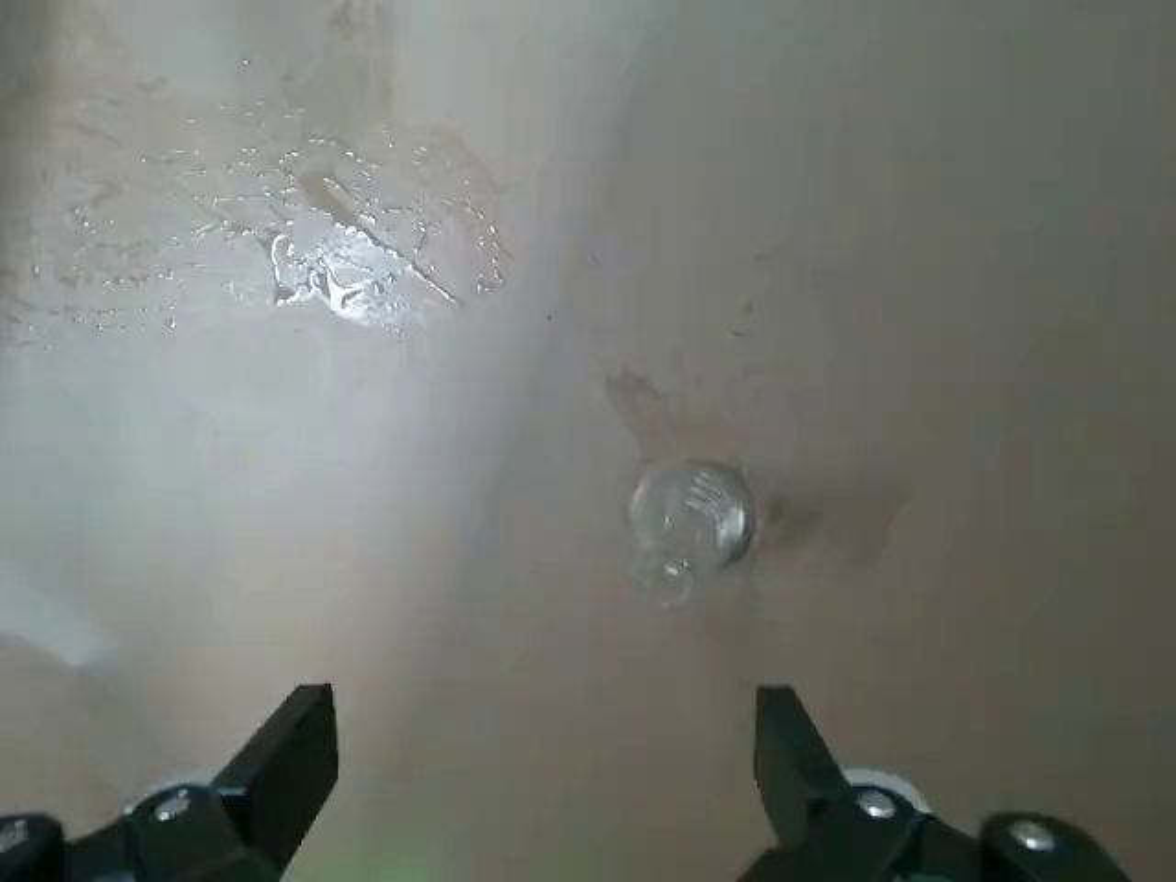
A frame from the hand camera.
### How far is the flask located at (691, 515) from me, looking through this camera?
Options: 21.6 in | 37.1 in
21.6 in

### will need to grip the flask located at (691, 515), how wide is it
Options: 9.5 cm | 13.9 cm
9.5 cm

